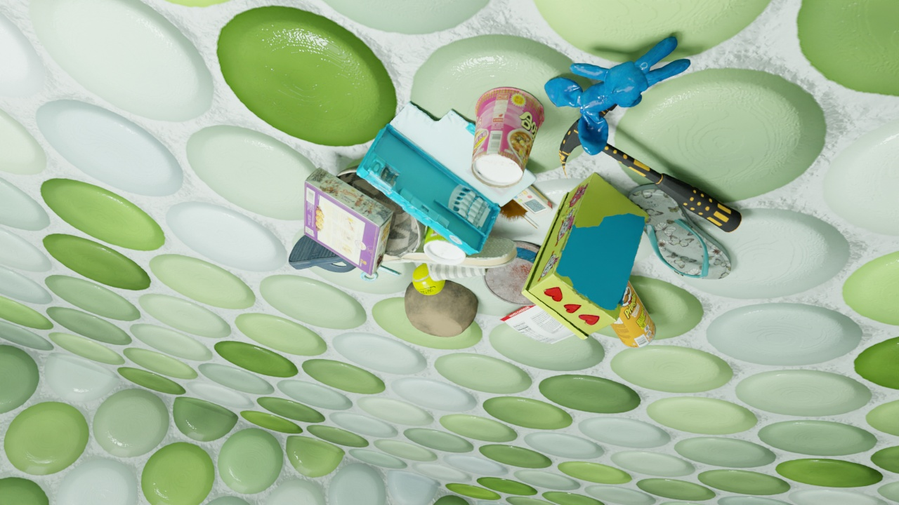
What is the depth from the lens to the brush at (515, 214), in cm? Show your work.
Opposite edges: (499, 211), (537, 224)
Physical size across the line of sight: about 6.6 cm
Size in the image = sqrt((537 - 499)^2 + (224 - 211)^2) = 40 px
Focal length: about 640 px
Distance from the camera = focal length * physical size / size in the image = 640 * 6.6 / 40 = 105.6 cm
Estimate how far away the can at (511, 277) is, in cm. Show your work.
Opposite edges: (516, 241), (516, 304)
Physical size across the line of sight: about 11.7 cm
Size in the image = 304 - 241 = 63 px
Distance from the camera = focal length * physical size / size in the image = 640 * 11.7 / 63 = 118.9 cm
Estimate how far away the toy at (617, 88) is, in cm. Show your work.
Opposite edges: (578, 138), (690, 62)
Physical size across the line of sight: about 16.4 cm
Size in the image = sqrt((690 - 578)^2 + (138 - 62)^2) = 135 px
Distance from the camera = focal length * physical size / size in the image = 640 * 16.4 / 135 = 77.7 cm
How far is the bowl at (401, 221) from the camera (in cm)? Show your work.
Opposite edges: (350, 168), (401, 257)
Physical size across the line of sight: about 17.1 cm
Size in the image = sqrt((401 - 350)^2 + (257 - 168)^2) = 103 px
Distance from the camera = focal length * physical size / size in the image = 640 * 17.1 / 103 = 106.3 cm
